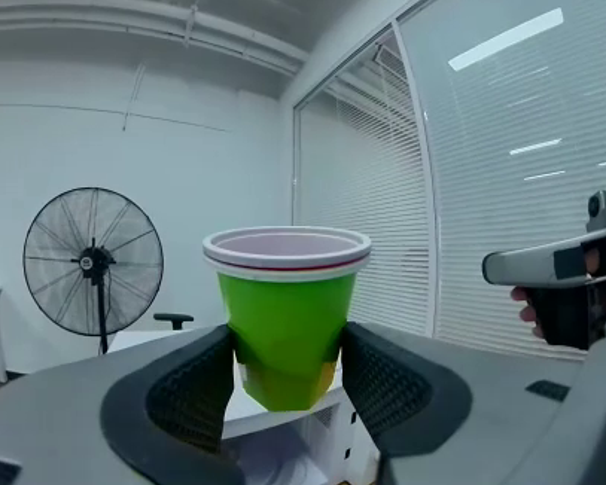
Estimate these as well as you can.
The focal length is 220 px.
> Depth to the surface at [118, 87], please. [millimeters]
1329mm
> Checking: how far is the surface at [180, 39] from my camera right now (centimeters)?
129cm
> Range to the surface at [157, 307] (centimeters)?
161cm
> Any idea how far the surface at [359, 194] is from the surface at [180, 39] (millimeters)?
1985mm
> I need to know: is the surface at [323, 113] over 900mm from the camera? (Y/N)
Y
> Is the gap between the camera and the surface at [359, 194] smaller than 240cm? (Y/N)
Y
